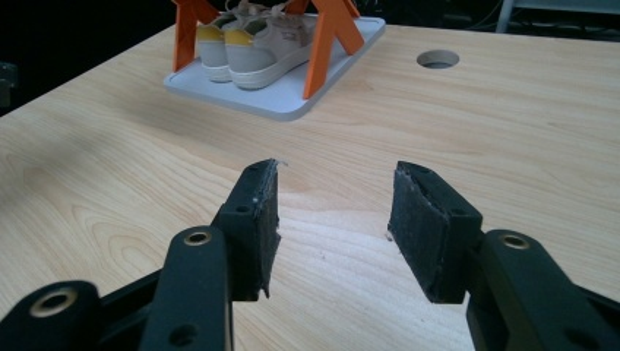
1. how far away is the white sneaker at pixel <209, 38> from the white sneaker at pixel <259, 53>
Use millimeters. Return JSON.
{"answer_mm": 75}
